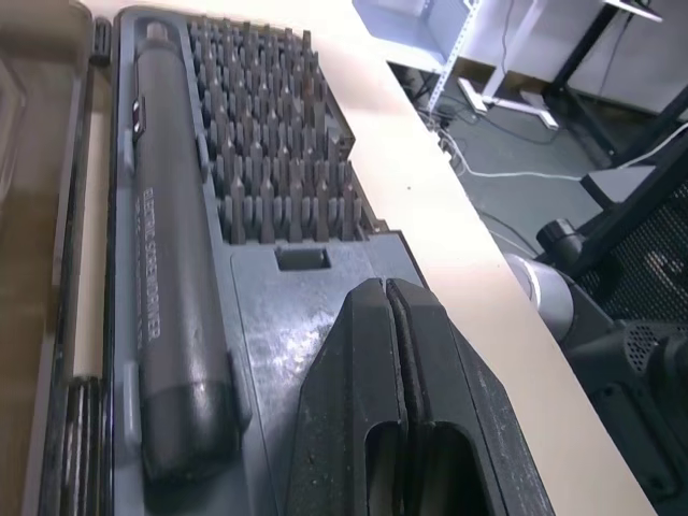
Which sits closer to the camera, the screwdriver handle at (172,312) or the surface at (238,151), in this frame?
the screwdriver handle at (172,312)
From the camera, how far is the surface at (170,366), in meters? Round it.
0.08 m
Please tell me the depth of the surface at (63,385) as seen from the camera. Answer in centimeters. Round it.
8 cm
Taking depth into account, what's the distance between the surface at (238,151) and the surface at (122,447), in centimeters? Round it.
9 cm
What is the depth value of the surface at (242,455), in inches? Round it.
3 in
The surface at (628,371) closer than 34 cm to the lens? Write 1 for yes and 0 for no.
1
